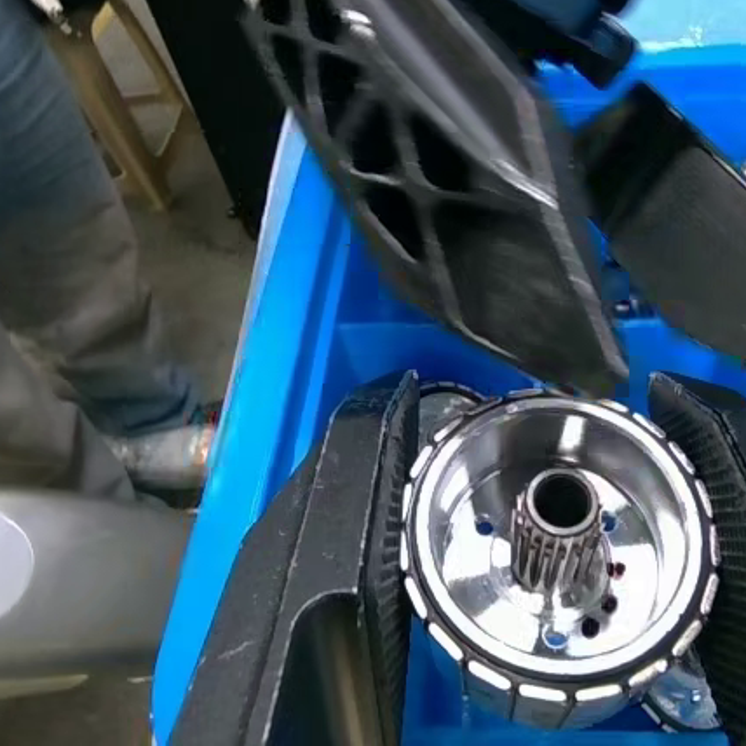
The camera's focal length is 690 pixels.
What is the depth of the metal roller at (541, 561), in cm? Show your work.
Physical size ≈ 3.3 cm
Opposite edges: (422, 622), (701, 482)
Apparent size = √((701 − 422)² + (622 − 482)²) = 312 px
Depth = focal length × physical size / apparent size = 690 × 3.3 / 312 = 7.3 cm
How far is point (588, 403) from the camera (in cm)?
8.1
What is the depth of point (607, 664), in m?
0.066
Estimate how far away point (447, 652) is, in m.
0.068
